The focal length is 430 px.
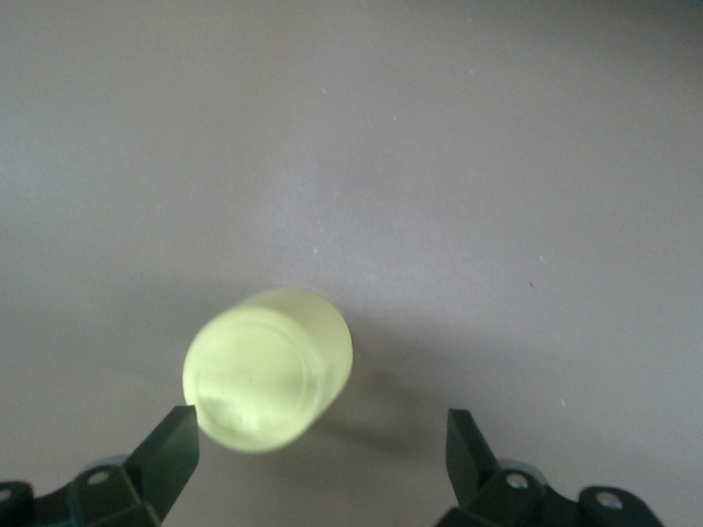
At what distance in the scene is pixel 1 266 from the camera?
0.837 ft

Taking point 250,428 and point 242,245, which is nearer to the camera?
point 250,428

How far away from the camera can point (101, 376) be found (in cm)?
24.7

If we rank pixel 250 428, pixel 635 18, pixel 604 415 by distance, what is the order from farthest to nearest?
1. pixel 635 18
2. pixel 604 415
3. pixel 250 428

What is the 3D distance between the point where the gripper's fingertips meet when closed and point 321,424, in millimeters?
83

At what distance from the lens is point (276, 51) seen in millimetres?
261

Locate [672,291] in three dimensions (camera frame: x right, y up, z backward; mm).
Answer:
(182, -15, -241)

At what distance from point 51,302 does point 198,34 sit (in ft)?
0.614

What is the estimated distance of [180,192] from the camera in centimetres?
25.5

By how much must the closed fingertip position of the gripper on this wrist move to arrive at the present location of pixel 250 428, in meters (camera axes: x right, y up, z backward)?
(-0.028, -0.002, 0.004)

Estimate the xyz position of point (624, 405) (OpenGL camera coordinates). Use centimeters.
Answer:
(15.2, -7.9, -23.6)

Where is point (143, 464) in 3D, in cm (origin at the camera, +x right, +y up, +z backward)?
(-5.7, -5.4, -11.4)

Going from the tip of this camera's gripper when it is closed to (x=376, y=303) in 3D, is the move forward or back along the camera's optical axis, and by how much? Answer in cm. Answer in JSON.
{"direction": "forward", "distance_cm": 8.2}

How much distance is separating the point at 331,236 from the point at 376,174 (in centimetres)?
4.6

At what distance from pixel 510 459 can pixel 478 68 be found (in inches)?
9.02

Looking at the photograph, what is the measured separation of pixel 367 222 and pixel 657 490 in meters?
0.219

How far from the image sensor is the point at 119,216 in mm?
255

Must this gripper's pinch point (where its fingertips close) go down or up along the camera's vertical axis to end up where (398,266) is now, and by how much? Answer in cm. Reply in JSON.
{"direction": "up", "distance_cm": 5.9}

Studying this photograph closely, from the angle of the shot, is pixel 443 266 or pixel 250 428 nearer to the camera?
pixel 250 428

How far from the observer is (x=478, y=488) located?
0.370ft

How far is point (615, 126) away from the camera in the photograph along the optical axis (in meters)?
0.251

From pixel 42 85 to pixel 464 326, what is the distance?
11.76 inches

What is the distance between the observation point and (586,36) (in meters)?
0.256

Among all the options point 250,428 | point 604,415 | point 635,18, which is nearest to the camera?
point 250,428

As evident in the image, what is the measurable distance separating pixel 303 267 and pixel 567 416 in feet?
0.563

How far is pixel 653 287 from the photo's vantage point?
24.2 centimetres
